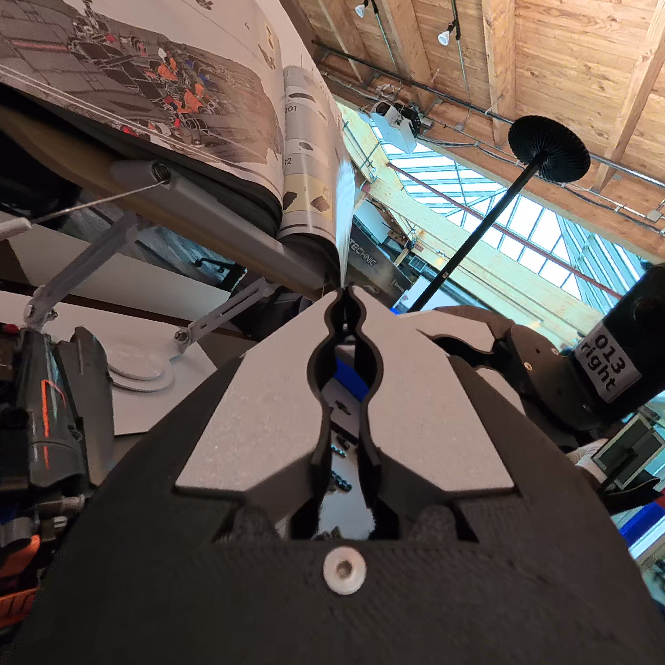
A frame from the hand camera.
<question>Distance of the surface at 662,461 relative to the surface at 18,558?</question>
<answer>19.3 ft.</answer>
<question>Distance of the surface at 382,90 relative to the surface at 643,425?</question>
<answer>16.8 ft.</answer>
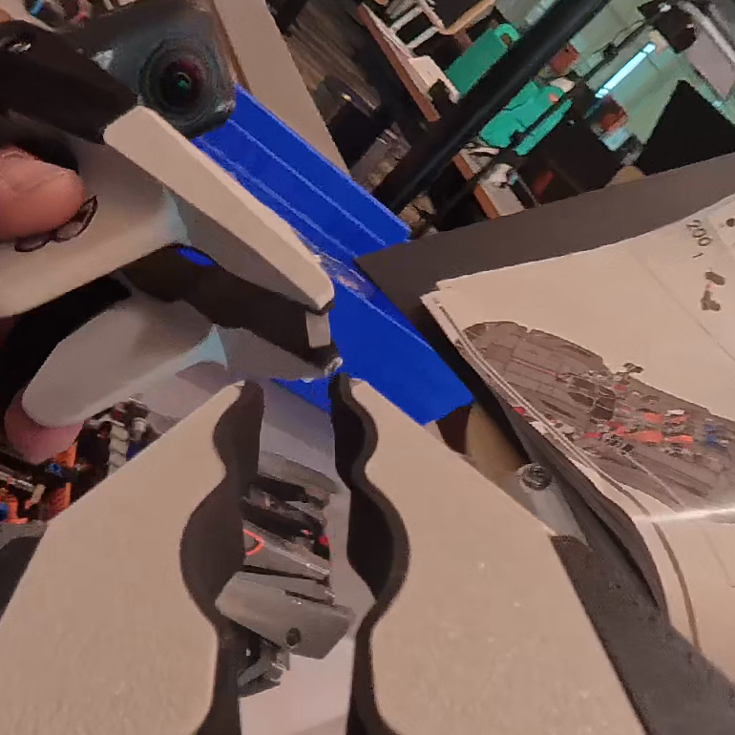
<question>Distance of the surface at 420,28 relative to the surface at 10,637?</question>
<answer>11.3 ft.</answer>
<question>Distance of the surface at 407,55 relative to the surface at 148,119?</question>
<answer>10.2 ft.</answer>
